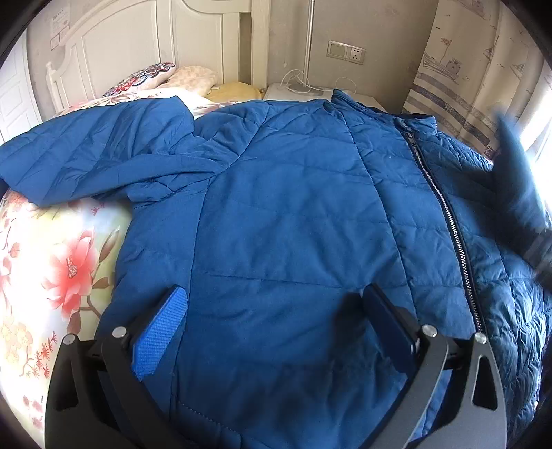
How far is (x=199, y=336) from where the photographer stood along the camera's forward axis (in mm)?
99

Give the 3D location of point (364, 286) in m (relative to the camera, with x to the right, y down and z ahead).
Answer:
(0.056, 0.036, 0.122)

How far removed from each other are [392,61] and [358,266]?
1.10 metres

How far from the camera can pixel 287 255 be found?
0.440 ft

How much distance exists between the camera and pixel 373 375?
86 millimetres

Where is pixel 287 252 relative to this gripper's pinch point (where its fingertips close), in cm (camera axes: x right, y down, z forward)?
(0.8, -1.9, 0.5)

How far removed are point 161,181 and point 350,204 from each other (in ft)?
0.49

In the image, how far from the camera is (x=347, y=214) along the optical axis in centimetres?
15.7

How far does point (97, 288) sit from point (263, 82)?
3.220 ft

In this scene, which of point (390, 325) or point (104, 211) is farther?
point (104, 211)

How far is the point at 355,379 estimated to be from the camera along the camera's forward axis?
85 millimetres

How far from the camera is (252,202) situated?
15.8cm

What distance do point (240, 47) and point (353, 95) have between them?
21.42 inches

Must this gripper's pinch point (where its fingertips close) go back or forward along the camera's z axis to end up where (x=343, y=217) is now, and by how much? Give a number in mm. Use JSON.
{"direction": "forward", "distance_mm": 25}

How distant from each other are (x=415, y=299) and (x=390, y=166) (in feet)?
0.48

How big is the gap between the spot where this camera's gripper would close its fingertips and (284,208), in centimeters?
5.7

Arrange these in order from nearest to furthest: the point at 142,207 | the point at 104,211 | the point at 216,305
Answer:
the point at 216,305 < the point at 142,207 < the point at 104,211

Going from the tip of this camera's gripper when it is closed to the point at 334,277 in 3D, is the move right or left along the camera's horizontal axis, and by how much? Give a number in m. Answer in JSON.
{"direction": "right", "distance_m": 0.037}

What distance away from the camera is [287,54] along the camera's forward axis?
0.71 metres

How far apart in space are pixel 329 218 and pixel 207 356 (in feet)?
0.40

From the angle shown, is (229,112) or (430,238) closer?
(430,238)

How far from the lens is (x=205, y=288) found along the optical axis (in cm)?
11.6

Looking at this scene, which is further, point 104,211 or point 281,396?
point 104,211

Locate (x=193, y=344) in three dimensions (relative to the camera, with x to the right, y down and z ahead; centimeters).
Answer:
(-4.3, 6.2, 9.6)

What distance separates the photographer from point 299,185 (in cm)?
17.2

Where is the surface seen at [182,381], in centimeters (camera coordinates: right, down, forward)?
(-4.7, 7.9, 8.1)

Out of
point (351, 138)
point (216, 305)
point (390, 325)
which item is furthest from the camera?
point (351, 138)
